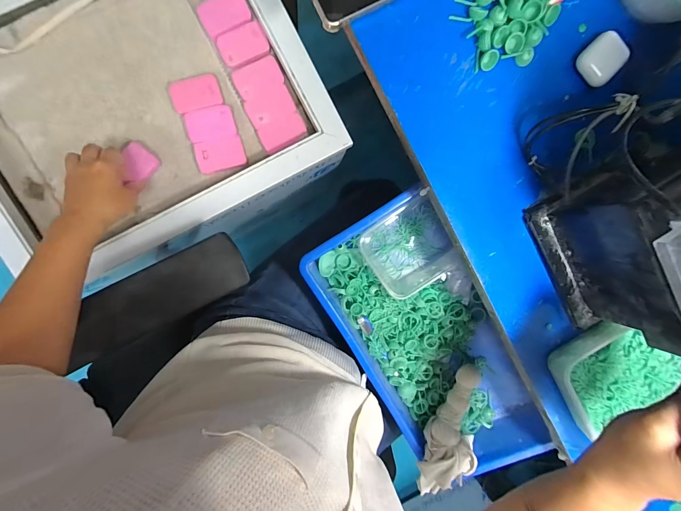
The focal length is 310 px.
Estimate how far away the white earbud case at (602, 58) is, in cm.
34.4
